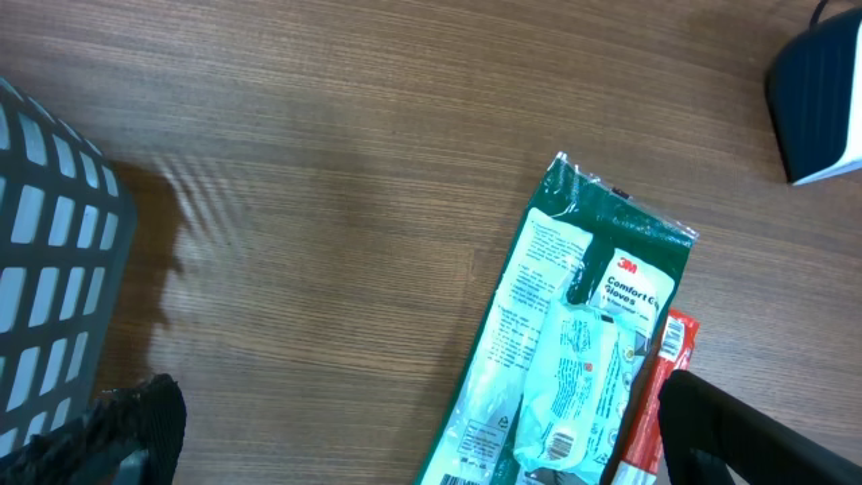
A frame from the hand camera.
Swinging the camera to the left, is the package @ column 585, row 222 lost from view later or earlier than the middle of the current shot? Earlier
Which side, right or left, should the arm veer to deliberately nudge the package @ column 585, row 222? Right
